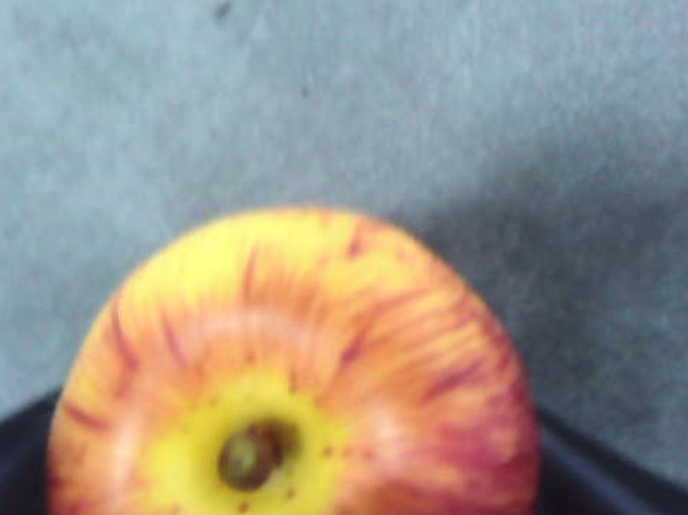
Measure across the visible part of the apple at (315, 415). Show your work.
Real size ~ 6.1 cm
Edges: (56, 415), (533, 415)
Apparent size = 533 - 56 = 477 px
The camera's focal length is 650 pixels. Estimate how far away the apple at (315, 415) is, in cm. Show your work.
Depth = focal length * real size / apparent size = 650 * 6.1 / 477 = 8.3 cm
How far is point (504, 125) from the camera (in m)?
0.142
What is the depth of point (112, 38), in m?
0.152
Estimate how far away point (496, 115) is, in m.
0.142
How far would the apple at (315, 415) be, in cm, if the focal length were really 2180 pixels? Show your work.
Depth = focal length * real size / apparent size = 2180 * 6.1 / 477 = 27.9 cm
